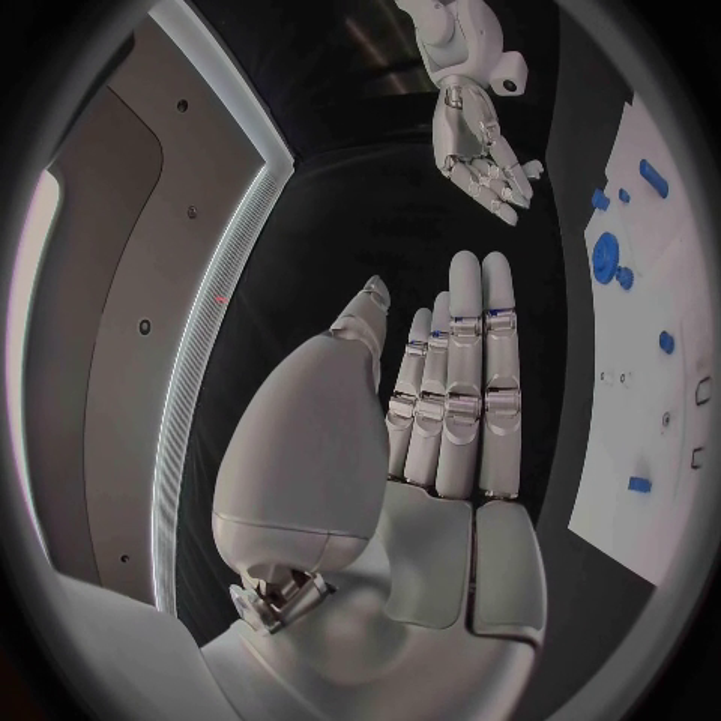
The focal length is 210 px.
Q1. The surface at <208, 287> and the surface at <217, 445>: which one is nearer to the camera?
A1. the surface at <217, 445>

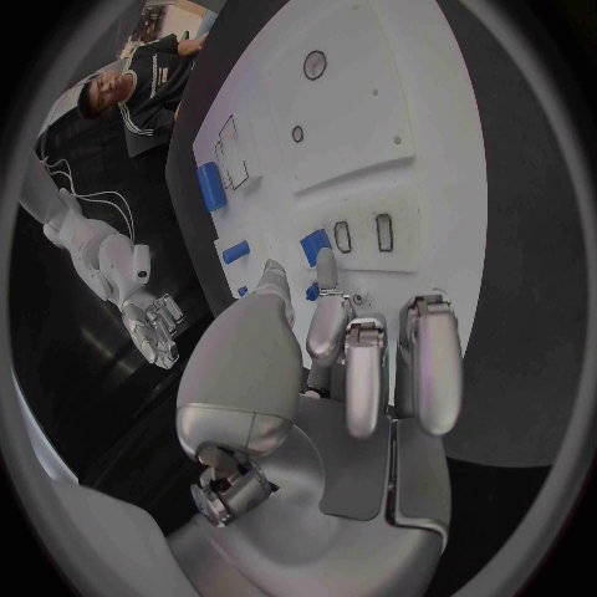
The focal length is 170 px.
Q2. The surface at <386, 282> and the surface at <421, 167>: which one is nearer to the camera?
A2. the surface at <421, 167>

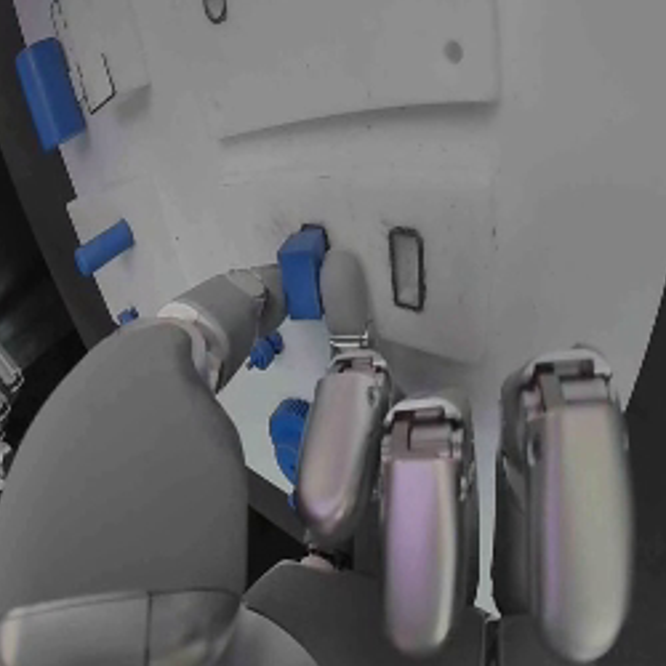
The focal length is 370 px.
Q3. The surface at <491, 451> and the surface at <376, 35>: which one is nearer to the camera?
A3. the surface at <376, 35>

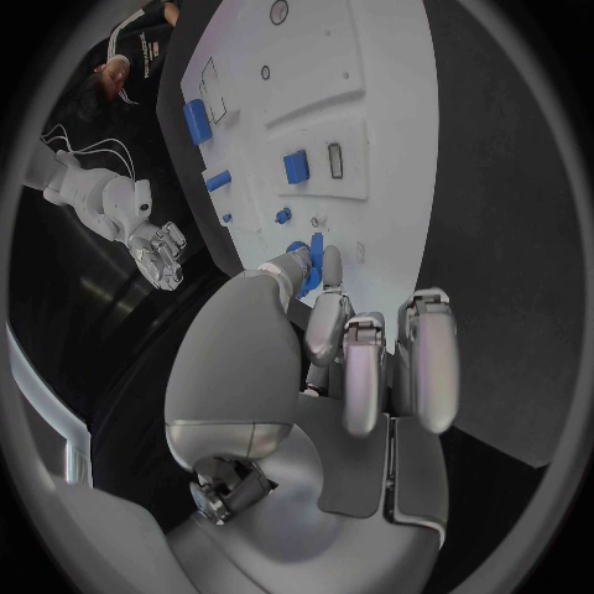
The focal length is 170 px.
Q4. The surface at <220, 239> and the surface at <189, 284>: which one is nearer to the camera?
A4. the surface at <220, 239>

